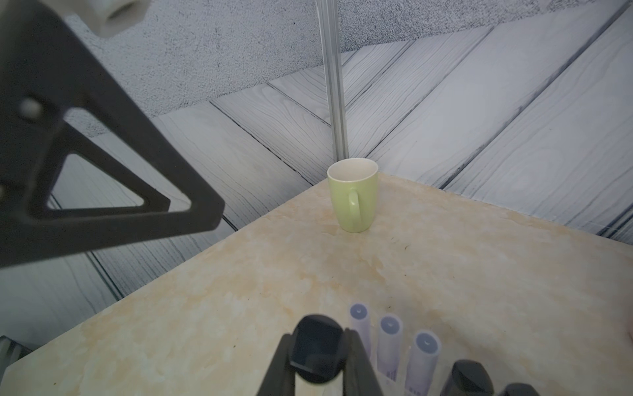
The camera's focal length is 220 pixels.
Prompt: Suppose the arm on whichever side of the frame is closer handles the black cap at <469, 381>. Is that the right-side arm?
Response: yes

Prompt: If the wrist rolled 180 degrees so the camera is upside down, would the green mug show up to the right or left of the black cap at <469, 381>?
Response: right

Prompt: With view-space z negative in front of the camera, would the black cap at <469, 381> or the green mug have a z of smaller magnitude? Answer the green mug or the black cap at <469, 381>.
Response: the black cap

